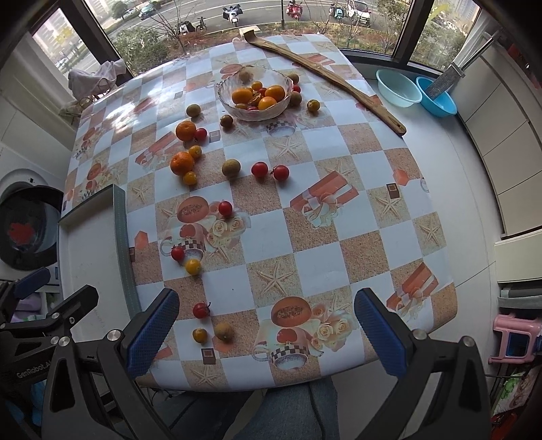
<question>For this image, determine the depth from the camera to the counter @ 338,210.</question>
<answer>11in</answer>
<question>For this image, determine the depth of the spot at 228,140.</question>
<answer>13in</answer>
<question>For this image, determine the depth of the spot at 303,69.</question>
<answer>14in</answer>
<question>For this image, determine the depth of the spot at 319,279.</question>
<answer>10in</answer>
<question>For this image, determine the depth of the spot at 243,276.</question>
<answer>11in</answer>
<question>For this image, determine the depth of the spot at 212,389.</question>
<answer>9in</answer>
